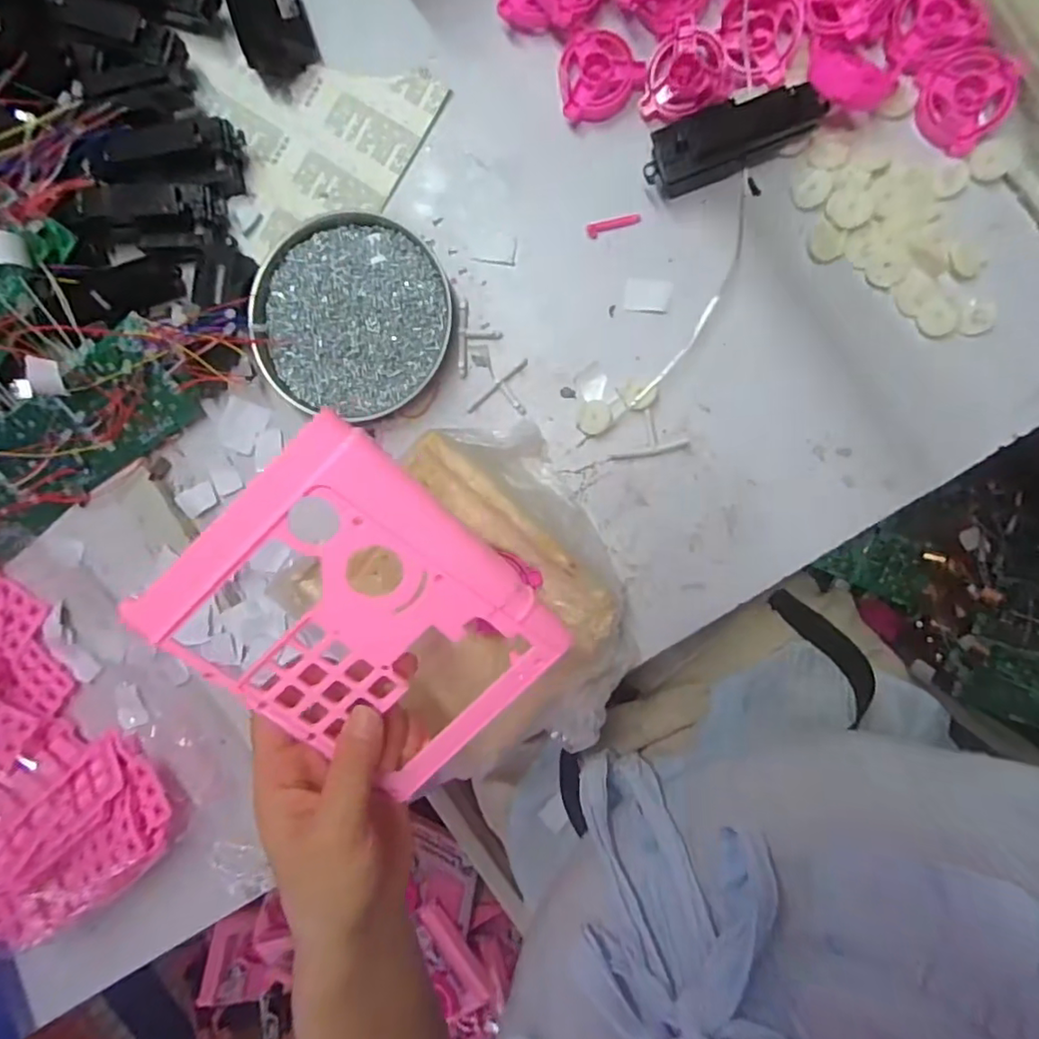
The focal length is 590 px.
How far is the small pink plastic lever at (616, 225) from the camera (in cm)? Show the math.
Edge pixels: (586, 234), (640, 215)
Real span: about 3.8 cm
Apparent span = sqrt((640 - 586)^2 + (234 - 215)^2) = 57 px
Depth = focal length * real span / apparent span = 590 * 3.8 / 57 = 39.3 cm
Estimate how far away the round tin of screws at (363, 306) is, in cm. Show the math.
Edge pixels: (356, 212), (356, 425)
Real span: about 14.5 cm
Apparent span = 425 - 212 = 213 px
Depth = focal length * real span / apparent span = 590 * 14.5 / 213 = 40.2 cm
